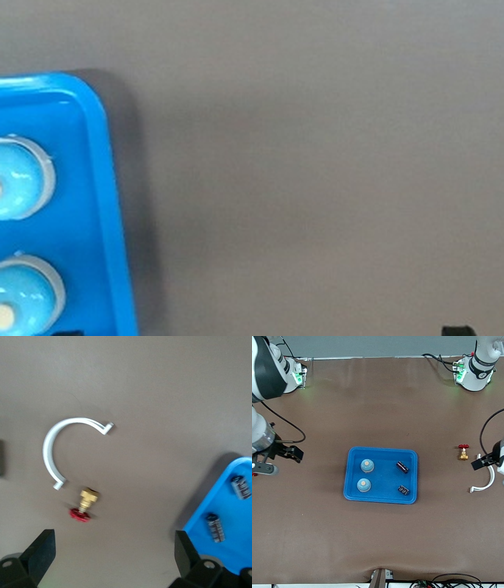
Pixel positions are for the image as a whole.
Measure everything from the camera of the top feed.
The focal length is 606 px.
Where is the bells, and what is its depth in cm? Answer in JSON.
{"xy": [6, 182], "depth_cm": 43.7}
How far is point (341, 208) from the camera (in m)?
0.474
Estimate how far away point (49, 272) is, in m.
0.474
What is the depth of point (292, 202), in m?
0.474
